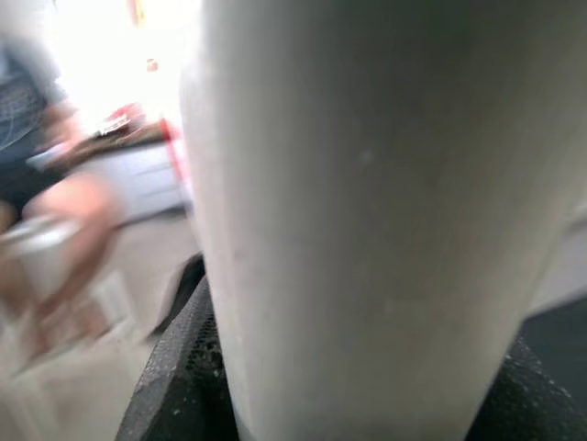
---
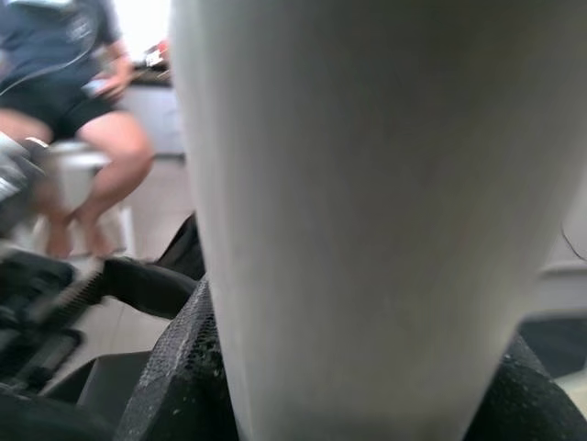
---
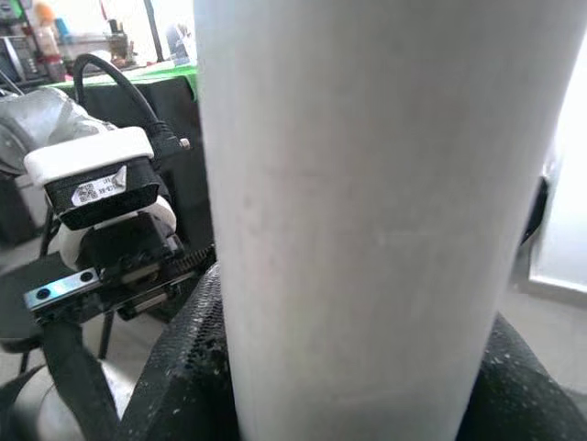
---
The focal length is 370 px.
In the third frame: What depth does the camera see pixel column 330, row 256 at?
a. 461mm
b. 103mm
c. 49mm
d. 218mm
c.
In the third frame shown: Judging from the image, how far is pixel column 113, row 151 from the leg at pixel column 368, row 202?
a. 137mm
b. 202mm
a.
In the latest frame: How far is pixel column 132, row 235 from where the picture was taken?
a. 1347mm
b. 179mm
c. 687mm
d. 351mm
b.
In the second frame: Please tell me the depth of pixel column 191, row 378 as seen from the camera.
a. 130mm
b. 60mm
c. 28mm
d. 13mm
b.
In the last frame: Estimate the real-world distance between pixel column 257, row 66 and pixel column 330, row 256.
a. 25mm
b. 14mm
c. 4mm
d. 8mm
a.
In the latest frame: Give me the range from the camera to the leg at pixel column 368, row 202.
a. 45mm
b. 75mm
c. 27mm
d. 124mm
a.
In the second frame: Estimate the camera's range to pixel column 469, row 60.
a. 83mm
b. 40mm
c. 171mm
b.
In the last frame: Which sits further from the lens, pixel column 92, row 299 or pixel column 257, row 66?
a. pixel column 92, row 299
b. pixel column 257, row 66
a.
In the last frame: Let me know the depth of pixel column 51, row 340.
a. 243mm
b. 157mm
b.
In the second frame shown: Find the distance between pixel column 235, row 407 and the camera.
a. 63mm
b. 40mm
a.
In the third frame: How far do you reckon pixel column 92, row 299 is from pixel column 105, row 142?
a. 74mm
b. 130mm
a.
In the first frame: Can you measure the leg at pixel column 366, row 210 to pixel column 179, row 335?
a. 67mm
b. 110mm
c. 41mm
c.
